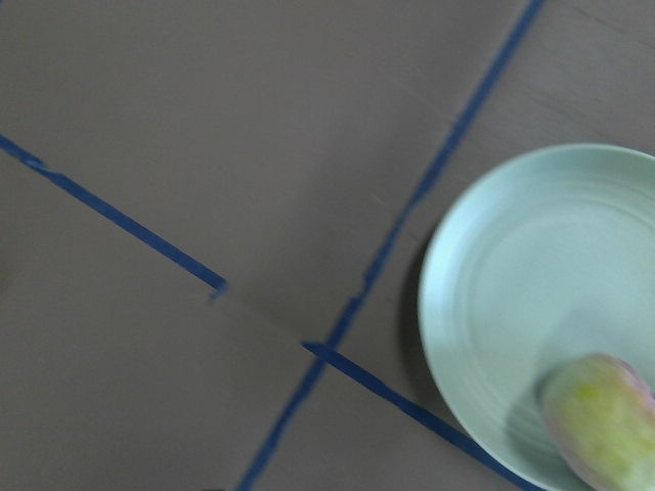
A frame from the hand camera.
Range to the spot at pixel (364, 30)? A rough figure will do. Somewhere near 38 cm.
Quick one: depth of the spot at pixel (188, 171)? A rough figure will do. The camera is 38 cm from the spot at pixel (188, 171).
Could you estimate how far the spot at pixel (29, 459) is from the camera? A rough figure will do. About 36 cm.
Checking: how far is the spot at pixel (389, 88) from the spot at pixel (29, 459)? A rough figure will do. 40 cm
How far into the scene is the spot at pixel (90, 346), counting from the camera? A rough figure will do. The depth is 37 cm.
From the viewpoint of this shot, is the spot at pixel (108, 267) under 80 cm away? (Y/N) Y
